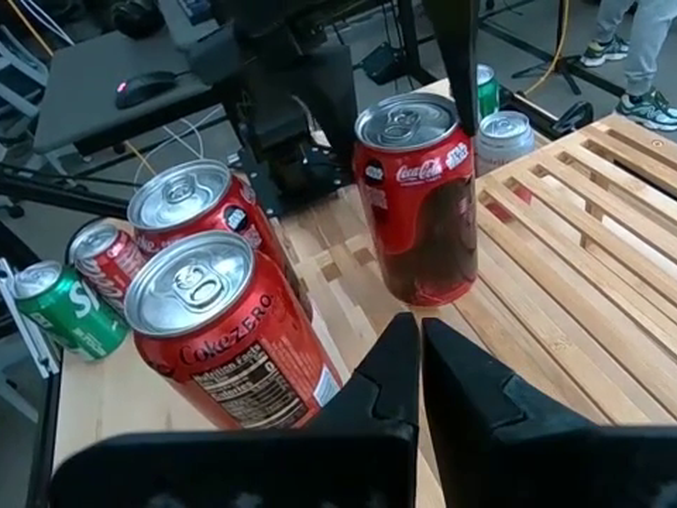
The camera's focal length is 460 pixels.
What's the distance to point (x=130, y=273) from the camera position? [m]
0.55 meters.

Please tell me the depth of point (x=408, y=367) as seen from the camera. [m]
0.07 meters.

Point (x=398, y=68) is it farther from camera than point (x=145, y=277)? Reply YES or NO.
YES.

